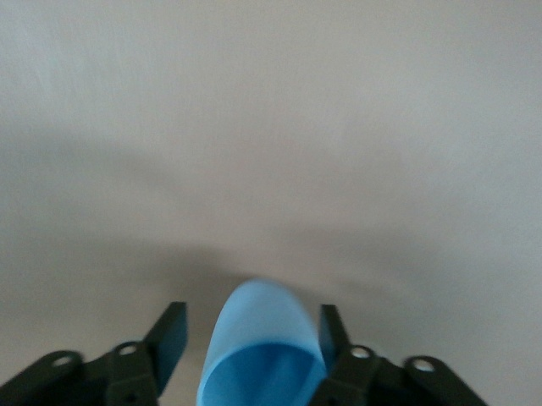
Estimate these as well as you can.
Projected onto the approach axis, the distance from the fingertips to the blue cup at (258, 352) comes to seven centimetres.
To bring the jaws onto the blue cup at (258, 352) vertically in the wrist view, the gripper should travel five centimetres down.
